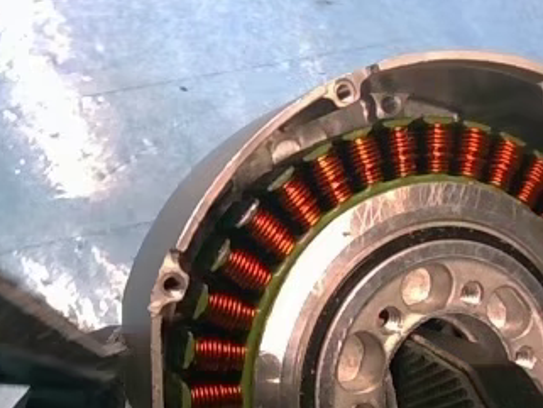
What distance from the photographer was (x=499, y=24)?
0.669 feet

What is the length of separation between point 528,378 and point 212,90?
113 mm

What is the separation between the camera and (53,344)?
61 mm

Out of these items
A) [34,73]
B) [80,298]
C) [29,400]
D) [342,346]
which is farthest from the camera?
[34,73]

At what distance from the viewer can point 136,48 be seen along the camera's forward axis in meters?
0.175

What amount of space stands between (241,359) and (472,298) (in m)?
0.036

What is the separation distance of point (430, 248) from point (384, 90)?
2.5cm

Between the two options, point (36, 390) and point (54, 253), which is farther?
point (54, 253)

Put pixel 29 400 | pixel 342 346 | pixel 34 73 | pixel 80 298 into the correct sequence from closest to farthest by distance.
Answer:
pixel 29 400
pixel 342 346
pixel 80 298
pixel 34 73

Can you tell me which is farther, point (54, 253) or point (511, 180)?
point (54, 253)

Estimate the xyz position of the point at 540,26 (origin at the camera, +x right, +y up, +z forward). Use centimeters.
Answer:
(7.6, 5.0, 20.6)

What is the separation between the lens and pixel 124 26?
7.04 inches

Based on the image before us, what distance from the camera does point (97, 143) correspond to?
0.158 meters

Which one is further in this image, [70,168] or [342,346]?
[70,168]

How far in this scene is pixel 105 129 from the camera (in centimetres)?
16.1

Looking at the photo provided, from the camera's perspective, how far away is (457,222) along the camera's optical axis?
0.333 ft

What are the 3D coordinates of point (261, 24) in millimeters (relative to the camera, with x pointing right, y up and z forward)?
(-3, 48, 187)

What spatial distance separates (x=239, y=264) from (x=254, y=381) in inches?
0.64

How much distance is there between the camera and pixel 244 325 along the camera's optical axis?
0.092 meters

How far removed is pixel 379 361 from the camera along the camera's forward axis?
96 mm

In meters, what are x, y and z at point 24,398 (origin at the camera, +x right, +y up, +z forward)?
(-0.029, -0.023, 0.074)
